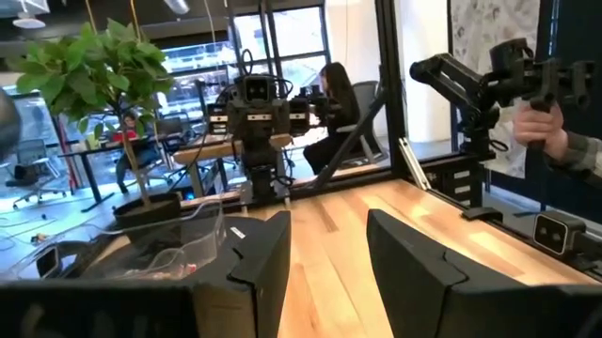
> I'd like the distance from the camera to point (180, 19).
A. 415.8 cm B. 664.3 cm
A
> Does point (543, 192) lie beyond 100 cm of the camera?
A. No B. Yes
B
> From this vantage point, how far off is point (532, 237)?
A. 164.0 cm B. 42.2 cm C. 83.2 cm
B
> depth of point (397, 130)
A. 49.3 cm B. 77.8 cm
B
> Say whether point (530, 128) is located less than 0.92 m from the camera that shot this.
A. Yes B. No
A
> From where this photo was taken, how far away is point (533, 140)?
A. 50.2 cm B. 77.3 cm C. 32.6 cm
A
